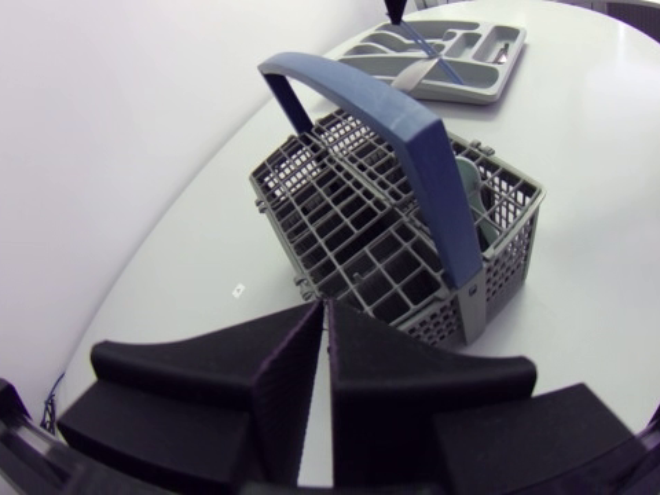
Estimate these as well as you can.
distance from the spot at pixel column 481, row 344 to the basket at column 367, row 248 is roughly 14 cm
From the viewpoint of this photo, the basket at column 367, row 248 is 18 cm away.
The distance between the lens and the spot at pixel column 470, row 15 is 59 cm.
